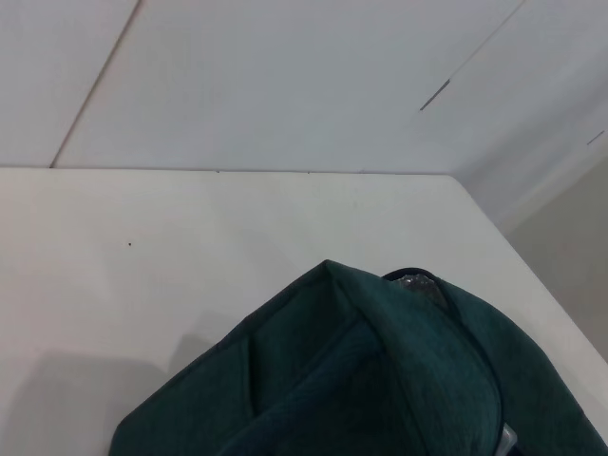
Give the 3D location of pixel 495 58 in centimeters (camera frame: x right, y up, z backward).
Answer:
(20.5, 18.0, -60.9)

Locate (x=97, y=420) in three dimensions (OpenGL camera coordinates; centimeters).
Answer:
(-10.7, -10.1, -31.0)

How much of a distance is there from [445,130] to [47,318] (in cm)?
53.5

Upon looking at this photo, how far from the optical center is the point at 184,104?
421mm

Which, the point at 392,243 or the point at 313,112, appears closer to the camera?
the point at 313,112

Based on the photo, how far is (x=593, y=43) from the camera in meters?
0.708

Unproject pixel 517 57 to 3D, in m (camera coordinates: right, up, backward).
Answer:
(0.237, 0.188, -0.633)

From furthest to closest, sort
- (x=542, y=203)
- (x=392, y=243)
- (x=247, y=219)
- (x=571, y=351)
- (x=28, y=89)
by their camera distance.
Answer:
(x=542, y=203) > (x=571, y=351) > (x=392, y=243) > (x=247, y=219) > (x=28, y=89)

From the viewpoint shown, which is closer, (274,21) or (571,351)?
(274,21)

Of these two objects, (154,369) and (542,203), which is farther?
(542,203)

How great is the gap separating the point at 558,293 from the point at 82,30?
1.453 metres

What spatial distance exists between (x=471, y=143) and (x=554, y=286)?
33.96 inches

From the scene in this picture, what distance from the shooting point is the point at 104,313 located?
356 millimetres

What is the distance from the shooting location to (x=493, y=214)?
127.7cm

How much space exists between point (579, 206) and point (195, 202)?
125.0cm

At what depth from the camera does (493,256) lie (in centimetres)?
81.2

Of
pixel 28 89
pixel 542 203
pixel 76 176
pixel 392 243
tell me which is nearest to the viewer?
pixel 28 89

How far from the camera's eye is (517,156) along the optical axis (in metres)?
0.984

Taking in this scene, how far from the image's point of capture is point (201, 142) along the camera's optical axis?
0.474m

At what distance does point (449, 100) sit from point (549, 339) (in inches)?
13.42

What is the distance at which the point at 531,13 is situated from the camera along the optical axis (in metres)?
0.561

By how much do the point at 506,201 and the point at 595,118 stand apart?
266 millimetres

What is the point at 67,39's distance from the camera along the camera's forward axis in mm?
325
